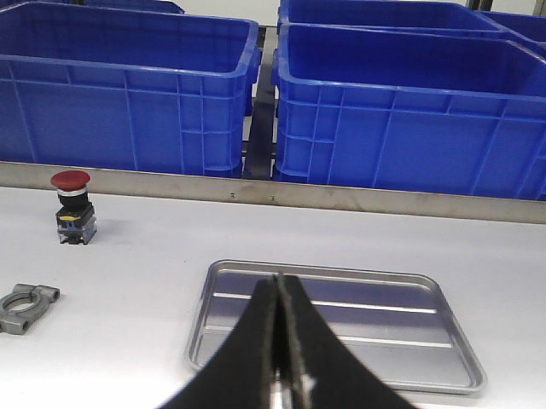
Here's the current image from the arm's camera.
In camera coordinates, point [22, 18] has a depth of 29.4 in.
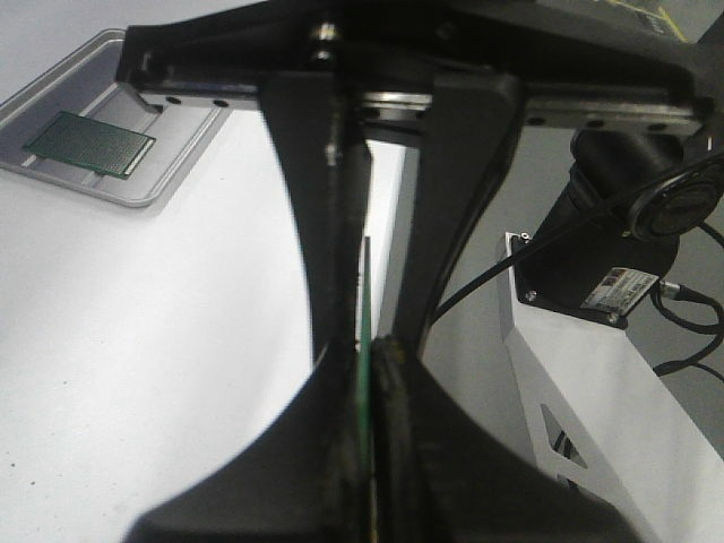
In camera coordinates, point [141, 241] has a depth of 15.4 in.
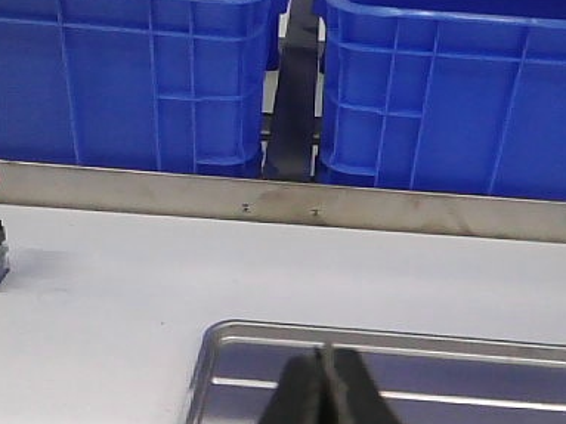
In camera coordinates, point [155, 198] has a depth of 23.4 in.
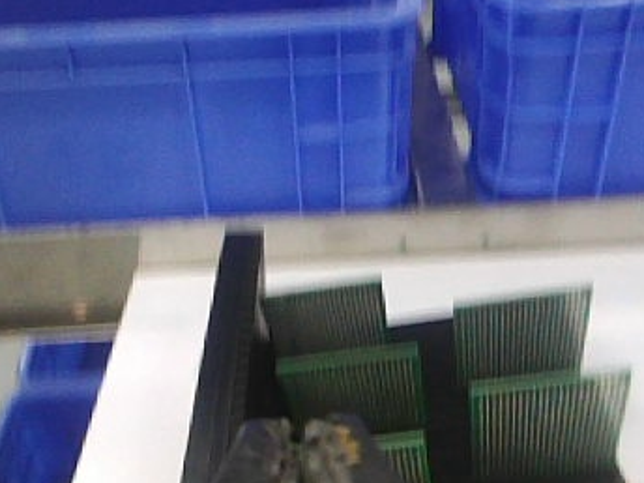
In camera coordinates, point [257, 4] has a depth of 33.4 in.
